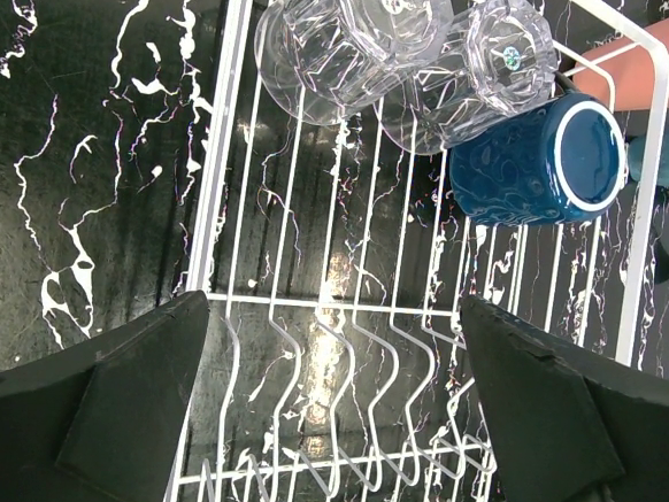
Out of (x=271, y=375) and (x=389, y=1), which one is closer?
(x=389, y=1)

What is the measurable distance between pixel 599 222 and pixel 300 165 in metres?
0.345

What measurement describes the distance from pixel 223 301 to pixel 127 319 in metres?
0.056

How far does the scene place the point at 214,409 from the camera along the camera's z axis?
28.8 centimetres

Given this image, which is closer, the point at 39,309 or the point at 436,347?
the point at 39,309

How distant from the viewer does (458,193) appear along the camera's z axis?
13.26 inches

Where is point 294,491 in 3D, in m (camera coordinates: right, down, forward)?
(-0.028, 0.171, 0.320)

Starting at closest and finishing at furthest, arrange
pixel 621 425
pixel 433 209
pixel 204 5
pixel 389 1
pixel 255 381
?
pixel 621 425 → pixel 389 1 → pixel 204 5 → pixel 255 381 → pixel 433 209

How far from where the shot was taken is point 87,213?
0.246 metres

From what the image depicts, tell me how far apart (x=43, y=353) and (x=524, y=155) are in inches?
11.85

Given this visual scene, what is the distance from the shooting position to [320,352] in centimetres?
32.2

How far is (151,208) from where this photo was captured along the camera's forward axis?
10.29 inches

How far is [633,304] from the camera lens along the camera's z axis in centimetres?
31.2

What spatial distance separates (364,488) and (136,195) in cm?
27.3

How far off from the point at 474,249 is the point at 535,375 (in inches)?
12.07

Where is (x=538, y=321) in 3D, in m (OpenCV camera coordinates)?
(0.202, 0.070, 0.440)

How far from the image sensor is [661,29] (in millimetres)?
364

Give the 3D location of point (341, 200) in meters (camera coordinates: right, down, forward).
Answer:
(0.005, -0.036, 0.322)

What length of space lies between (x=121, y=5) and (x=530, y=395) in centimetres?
27.6

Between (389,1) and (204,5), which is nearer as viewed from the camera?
(389,1)

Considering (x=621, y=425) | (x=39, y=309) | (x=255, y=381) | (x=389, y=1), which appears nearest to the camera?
(x=621, y=425)

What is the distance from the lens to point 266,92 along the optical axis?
288 mm

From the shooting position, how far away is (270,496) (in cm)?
30.8
